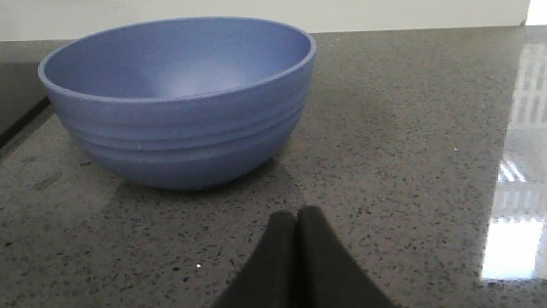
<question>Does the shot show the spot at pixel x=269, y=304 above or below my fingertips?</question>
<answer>The spot at pixel x=269, y=304 appears below the fingertips in the shot.</answer>
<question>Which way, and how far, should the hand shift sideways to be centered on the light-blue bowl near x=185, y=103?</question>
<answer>Best guess: 4.8 cm left.</answer>
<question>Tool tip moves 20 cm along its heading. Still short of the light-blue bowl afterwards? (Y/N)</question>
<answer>N.</answer>
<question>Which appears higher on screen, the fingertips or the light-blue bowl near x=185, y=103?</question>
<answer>The light-blue bowl near x=185, y=103 is higher in the 2D image.</answer>
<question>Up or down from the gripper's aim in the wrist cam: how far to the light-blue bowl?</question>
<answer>0.4 cm up in the tool frame.</answer>
